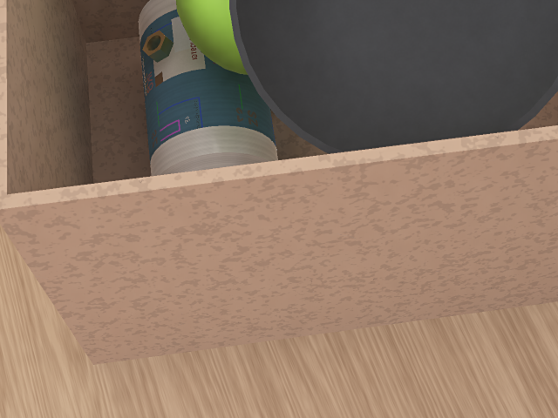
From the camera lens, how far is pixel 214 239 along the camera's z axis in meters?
0.335

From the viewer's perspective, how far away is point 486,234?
1.203ft

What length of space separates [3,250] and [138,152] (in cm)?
8.8

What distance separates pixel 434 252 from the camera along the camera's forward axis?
37.6 cm

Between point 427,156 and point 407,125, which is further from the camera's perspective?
point 407,125

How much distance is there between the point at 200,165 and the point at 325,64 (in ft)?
0.260

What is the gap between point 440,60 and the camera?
37.4 centimetres

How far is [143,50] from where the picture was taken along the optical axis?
1.544ft

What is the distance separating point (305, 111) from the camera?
1.226 feet

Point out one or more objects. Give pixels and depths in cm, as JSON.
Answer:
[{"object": "nut", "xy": [158, 46], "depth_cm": 44.5}]

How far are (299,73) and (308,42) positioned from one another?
0.049 ft

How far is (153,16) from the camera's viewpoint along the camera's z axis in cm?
46.7

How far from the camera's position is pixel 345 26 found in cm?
38.3

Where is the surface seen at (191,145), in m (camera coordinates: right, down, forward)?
(-0.041, -0.030, 0.424)

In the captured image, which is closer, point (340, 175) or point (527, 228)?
point (340, 175)

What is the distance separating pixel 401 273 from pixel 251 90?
0.403ft

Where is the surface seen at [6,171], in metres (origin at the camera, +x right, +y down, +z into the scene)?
(-0.090, -0.012, 0.299)
